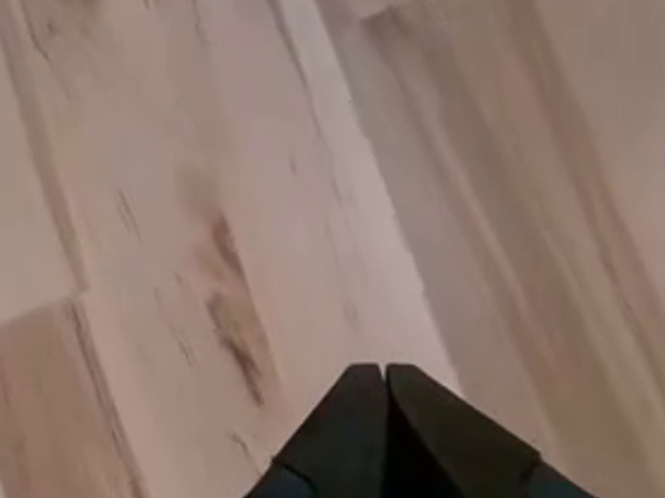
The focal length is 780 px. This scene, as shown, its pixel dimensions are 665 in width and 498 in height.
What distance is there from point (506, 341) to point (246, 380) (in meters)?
0.069

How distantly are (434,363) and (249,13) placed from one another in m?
0.111

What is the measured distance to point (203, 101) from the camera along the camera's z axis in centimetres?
22.0

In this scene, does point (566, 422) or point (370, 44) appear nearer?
point (566, 422)

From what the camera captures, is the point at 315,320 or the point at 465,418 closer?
the point at 465,418

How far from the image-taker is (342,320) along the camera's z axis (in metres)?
0.203

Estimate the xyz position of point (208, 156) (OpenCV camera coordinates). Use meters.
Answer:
(-0.035, -0.026, 0.217)

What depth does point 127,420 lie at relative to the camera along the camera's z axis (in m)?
0.211

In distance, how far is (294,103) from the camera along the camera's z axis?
214 mm

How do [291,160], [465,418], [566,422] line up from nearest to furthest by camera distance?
[465,418] < [566,422] < [291,160]

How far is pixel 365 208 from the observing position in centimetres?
20.6

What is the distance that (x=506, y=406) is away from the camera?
0.192 m

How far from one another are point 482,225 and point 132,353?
0.101 m

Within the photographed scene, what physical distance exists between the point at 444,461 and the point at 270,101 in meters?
0.157

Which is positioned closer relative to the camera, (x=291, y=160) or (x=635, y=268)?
(x=635, y=268)

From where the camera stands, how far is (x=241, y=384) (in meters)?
0.206

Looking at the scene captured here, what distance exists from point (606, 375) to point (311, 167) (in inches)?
3.64

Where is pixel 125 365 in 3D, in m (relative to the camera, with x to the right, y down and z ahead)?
(-0.058, 0.033, 0.213)

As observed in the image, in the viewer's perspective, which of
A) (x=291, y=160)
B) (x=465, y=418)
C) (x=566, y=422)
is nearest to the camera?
(x=465, y=418)

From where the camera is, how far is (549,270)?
7.68 inches

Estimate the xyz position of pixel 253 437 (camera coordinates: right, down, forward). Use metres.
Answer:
(-0.021, 0.050, 0.203)

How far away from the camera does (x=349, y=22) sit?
21.5 cm

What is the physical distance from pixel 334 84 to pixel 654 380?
112 mm
